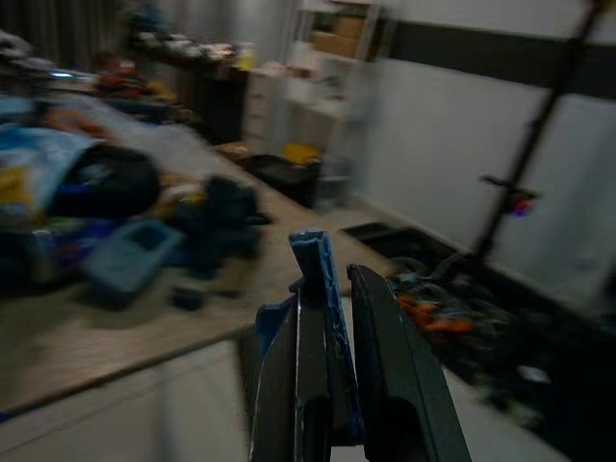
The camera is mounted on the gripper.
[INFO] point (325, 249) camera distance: 10.5 centimetres.
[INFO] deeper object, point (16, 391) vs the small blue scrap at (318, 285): Point (16, 391).
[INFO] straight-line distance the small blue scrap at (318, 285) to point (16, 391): 24.4 centimetres.
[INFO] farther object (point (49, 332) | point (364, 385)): Point (49, 332).
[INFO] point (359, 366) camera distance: 8.1 centimetres.
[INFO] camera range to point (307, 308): 8.9 centimetres.
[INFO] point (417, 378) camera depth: 7.2 centimetres.
